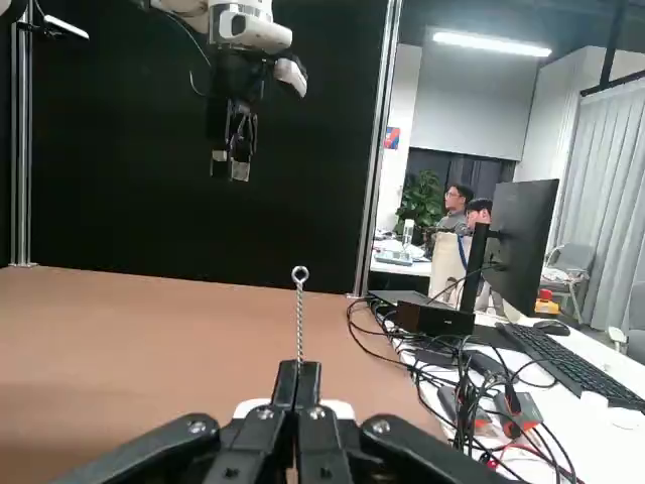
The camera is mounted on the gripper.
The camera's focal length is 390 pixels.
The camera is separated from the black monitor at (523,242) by 0.969 meters.
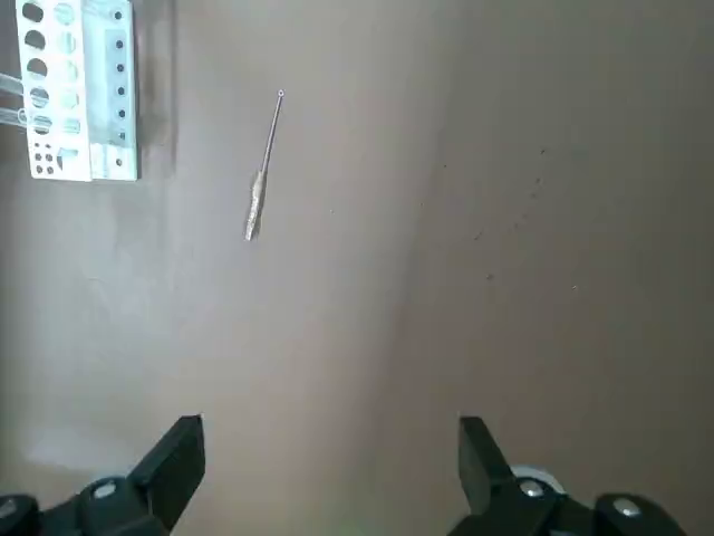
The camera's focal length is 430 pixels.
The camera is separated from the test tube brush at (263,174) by 0.567 meters.
